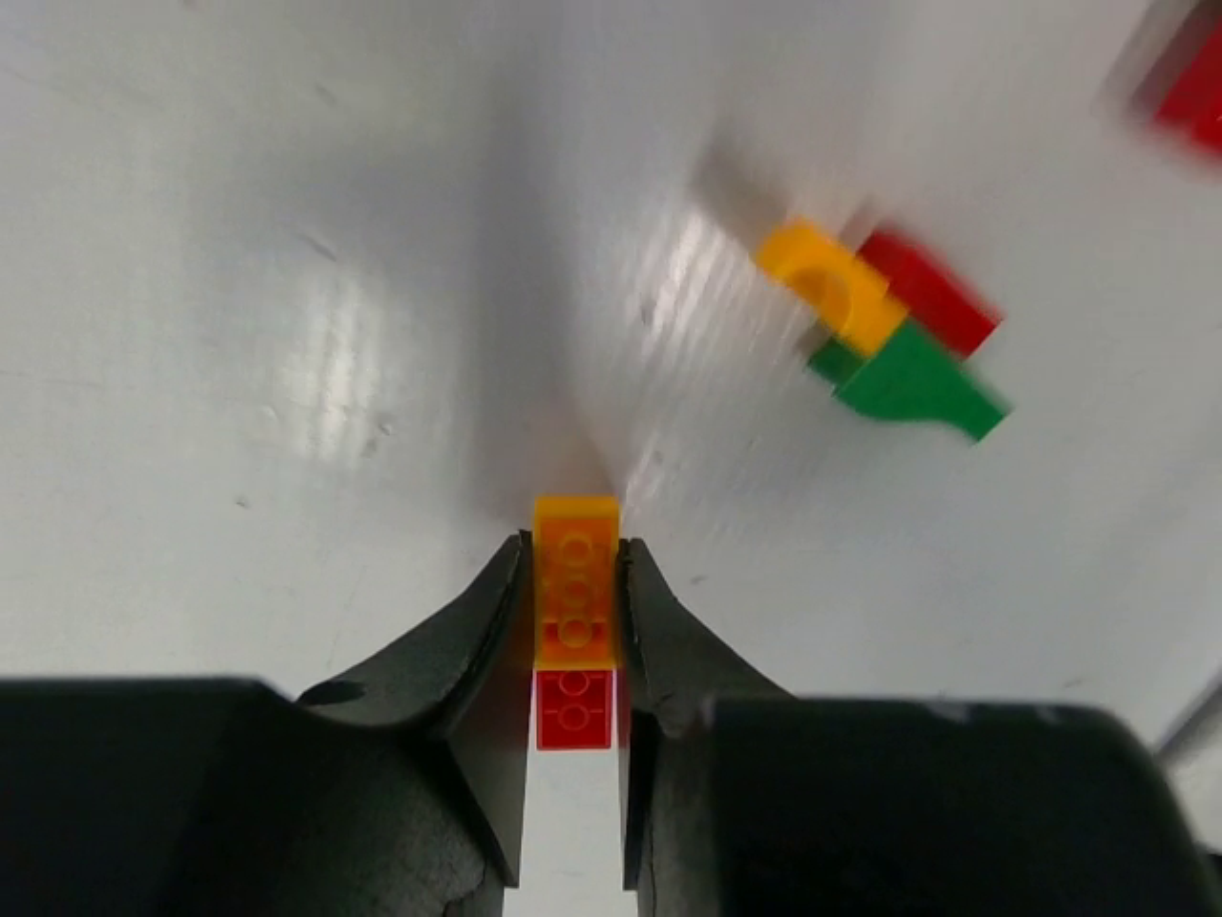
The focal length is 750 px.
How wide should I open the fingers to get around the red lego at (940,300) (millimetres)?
10 millimetres
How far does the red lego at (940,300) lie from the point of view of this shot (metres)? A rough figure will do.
0.13 metres
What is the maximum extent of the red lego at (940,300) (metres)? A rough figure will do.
0.03 metres
